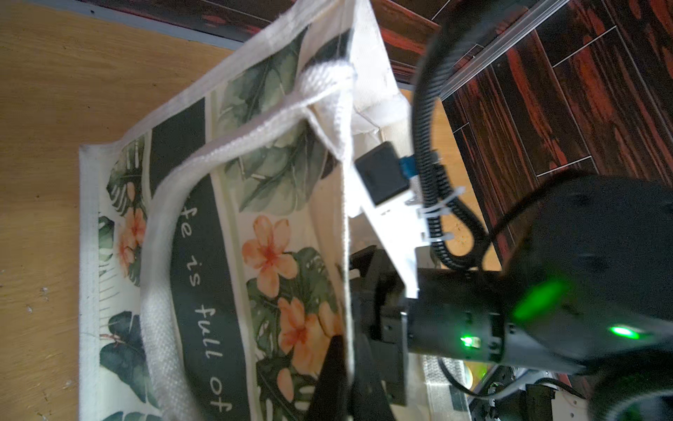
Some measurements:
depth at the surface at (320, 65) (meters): 0.089
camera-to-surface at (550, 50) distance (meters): 0.603
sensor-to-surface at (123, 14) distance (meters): 0.328
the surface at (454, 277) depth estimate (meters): 0.160
